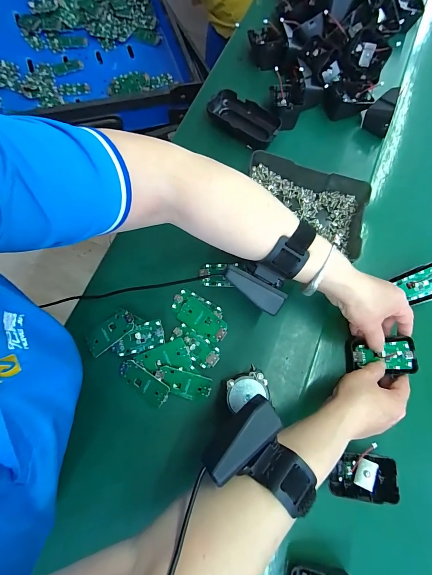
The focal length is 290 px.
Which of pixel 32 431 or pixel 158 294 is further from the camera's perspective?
pixel 158 294

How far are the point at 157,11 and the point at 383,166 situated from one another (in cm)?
68.0

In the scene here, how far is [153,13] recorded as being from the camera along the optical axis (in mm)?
726

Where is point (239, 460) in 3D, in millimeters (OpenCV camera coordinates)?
(20, 138, 233)

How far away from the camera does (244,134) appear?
431 mm

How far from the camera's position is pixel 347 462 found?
12.41 inches

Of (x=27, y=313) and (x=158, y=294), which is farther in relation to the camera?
(x=158, y=294)

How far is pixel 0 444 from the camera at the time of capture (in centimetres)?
20.5

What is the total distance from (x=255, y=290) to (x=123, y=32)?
774mm

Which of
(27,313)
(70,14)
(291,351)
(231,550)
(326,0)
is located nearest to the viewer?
(231,550)

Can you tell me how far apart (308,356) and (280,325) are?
0.05 metres

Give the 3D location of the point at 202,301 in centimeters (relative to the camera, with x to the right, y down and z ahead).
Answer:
(-1.4, 1.7, 37.6)

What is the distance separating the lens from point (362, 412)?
26.1cm

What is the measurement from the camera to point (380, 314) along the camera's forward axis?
11.32 inches

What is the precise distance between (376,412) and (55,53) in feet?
3.11

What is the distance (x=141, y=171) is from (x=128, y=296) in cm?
17.7

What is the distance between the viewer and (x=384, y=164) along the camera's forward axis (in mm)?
450

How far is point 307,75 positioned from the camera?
426mm

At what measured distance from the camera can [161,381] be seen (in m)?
0.34

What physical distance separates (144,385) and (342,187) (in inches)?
14.11

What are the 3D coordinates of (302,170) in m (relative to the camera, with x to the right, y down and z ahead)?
(0.118, -0.158, 0.387)

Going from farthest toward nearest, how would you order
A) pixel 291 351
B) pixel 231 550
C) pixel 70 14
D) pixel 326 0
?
1. pixel 70 14
2. pixel 326 0
3. pixel 291 351
4. pixel 231 550
